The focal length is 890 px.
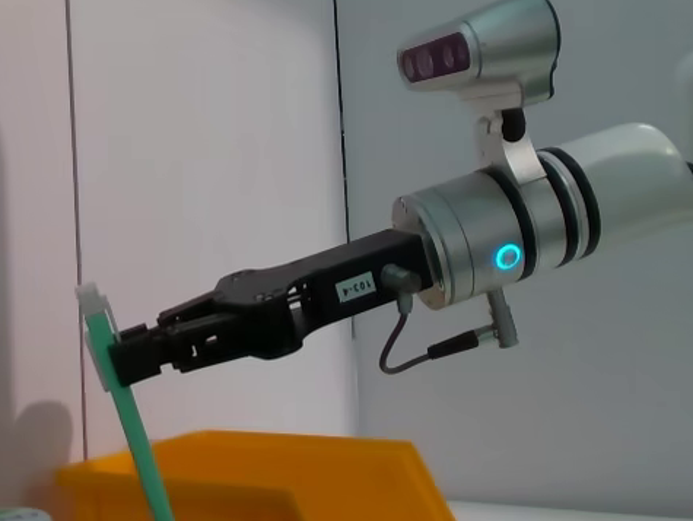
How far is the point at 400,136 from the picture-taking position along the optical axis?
0.945 m

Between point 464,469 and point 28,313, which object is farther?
point 464,469

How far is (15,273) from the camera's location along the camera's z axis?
0.560 meters

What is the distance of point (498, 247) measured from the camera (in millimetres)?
438

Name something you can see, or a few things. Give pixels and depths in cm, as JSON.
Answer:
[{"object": "trash can", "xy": [314, 494], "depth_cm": 60.9}]

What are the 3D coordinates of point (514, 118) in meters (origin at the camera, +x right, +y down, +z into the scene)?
(0.082, -0.069, 0.433)

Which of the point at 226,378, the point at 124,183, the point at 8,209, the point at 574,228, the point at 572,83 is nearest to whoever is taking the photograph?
the point at 574,228

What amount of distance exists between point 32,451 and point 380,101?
1.778ft

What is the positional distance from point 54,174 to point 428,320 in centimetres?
45.5

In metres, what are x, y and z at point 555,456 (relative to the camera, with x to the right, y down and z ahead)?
(0.201, 0.188, 0.871)

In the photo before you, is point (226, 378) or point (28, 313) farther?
point (226, 378)

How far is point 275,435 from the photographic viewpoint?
0.643 meters

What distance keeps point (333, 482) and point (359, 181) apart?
1.420ft

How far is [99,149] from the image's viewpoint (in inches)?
24.91

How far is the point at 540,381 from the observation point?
0.879 m

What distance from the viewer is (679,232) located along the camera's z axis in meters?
0.829

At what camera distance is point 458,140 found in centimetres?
91.7

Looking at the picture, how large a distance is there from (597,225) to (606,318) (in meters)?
0.427
